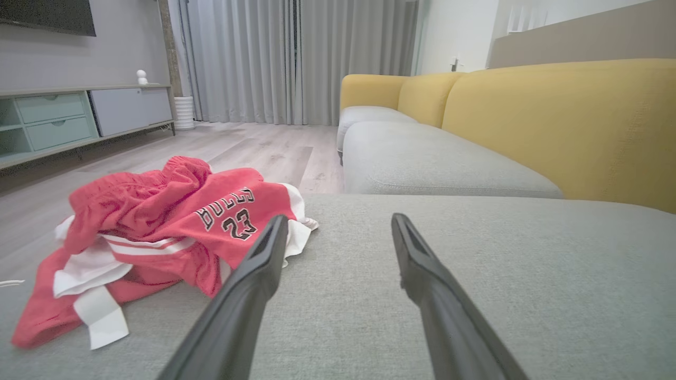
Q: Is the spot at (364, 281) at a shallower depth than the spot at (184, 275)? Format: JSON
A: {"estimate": false}
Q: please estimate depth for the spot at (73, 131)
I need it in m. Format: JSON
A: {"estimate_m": 1.58}
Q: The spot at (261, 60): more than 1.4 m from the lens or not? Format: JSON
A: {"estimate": true}
